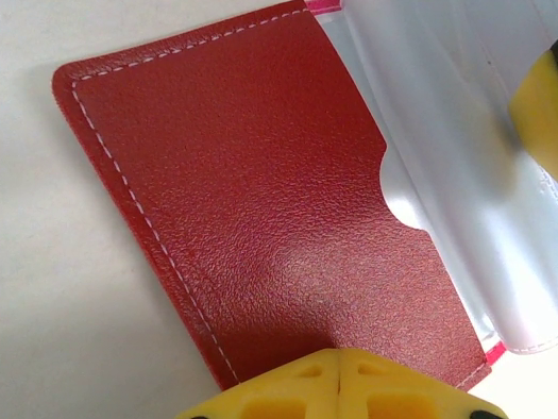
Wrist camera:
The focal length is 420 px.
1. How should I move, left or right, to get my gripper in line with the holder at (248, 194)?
left
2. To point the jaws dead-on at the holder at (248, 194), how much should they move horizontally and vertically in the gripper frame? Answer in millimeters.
left 20 millimeters, then up 37 millimeters
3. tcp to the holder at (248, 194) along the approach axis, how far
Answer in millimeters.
14 millimeters
